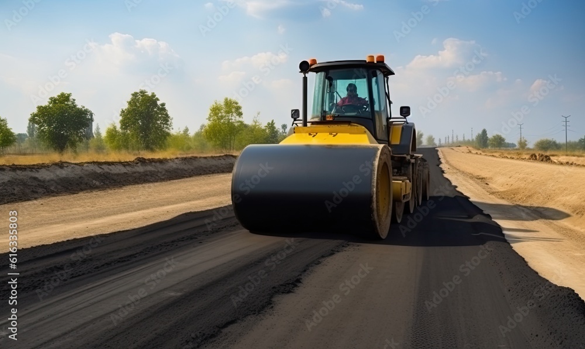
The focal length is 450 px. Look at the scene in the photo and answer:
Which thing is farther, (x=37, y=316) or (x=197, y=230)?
(x=197, y=230)

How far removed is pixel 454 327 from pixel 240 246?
404 centimetres

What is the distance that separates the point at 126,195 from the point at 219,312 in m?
12.6

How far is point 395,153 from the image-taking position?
1053 cm

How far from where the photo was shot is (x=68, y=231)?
9.26 metres

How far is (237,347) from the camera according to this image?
384 centimetres

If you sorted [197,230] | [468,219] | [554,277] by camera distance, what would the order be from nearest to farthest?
[554,277]
[197,230]
[468,219]

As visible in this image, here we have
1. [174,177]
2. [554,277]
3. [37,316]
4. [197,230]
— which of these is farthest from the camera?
[174,177]

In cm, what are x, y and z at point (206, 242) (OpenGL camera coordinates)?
(-149, -118, -790)

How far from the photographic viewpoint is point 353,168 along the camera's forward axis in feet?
24.3

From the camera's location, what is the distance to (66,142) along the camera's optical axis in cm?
4697

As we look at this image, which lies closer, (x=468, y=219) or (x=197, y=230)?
(x=197, y=230)

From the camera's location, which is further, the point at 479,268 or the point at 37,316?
the point at 479,268

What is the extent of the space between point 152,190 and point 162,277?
42.1ft

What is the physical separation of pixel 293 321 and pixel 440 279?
2.36 meters

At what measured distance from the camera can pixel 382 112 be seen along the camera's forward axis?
33.5ft

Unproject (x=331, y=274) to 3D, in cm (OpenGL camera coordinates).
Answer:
(52, -132, -600)

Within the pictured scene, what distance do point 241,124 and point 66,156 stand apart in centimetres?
2723

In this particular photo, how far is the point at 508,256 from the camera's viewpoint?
22.9 ft

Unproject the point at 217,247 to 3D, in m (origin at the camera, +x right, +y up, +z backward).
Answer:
(-1.23, -1.21, -7.45)

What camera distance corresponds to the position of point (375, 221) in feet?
24.3

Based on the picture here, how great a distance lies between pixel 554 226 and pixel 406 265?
5.80 metres

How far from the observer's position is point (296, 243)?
7.73 metres
